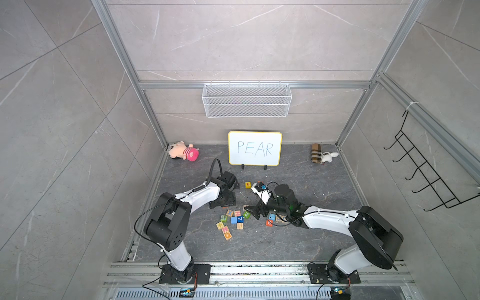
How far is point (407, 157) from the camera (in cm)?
75.1
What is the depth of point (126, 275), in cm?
76.4
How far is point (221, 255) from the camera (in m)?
0.801
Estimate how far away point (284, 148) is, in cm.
122.2
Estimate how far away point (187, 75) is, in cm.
90.9
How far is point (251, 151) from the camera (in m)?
1.061
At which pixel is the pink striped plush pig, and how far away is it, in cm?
(177, 150), 110.7 cm
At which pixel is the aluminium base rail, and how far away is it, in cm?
(121, 274), 76.4 cm
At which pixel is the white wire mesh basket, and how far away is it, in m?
(216, 103), 0.956 m
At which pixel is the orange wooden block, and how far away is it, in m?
(227, 235), 0.842 m
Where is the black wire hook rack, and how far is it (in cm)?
(450, 199), 59.0 cm
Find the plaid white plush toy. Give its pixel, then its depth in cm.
(317, 156), 111.9 cm
